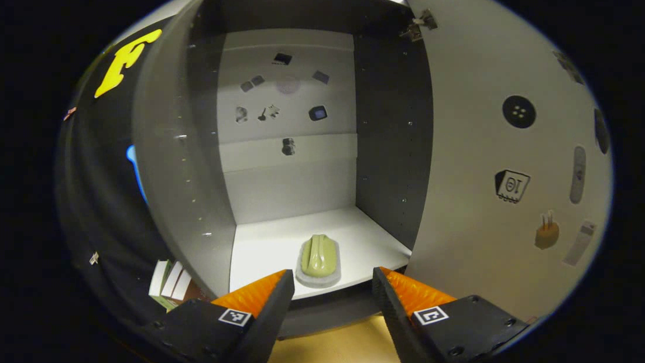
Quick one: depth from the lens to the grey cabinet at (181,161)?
Approx. 194 mm
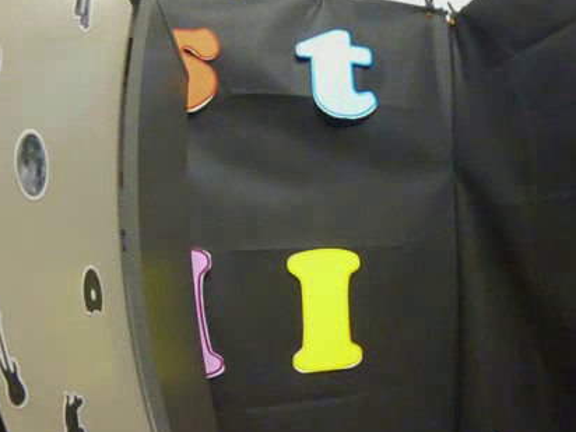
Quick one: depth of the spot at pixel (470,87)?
Approx. 1007 mm
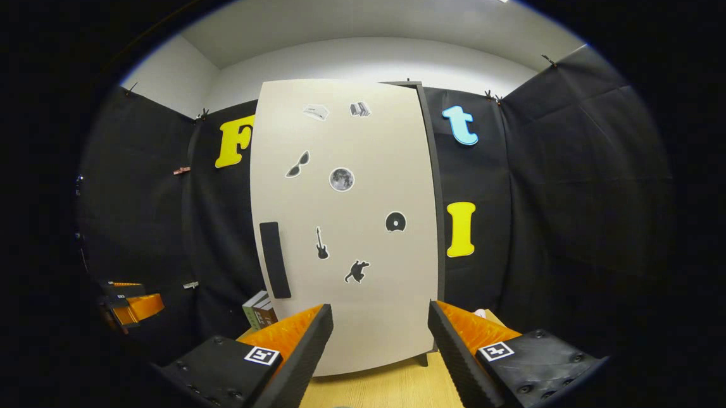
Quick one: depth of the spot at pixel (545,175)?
Approx. 655 mm
